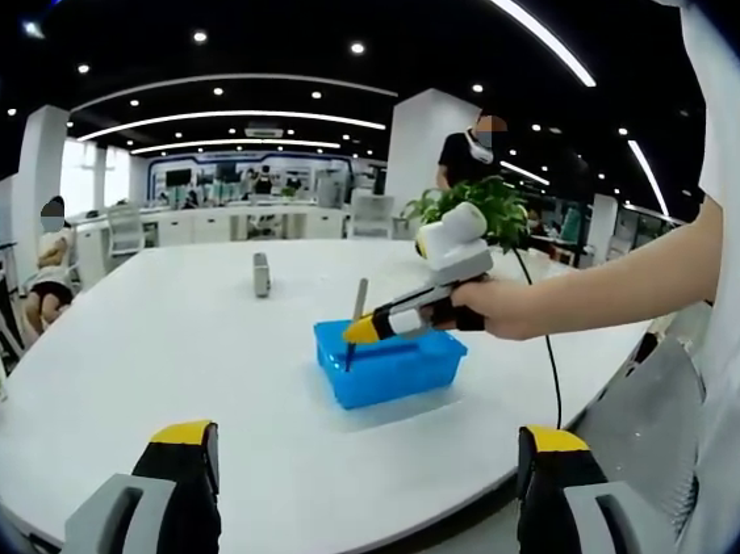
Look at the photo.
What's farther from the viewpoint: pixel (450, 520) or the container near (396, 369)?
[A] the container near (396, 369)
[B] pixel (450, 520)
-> A
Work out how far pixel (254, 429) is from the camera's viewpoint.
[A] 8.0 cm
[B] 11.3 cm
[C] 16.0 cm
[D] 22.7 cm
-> D
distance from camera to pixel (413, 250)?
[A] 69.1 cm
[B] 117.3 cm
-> B
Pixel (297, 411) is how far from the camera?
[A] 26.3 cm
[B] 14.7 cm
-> A
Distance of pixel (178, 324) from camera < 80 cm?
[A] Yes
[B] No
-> A
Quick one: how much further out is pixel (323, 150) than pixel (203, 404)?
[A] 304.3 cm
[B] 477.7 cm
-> B
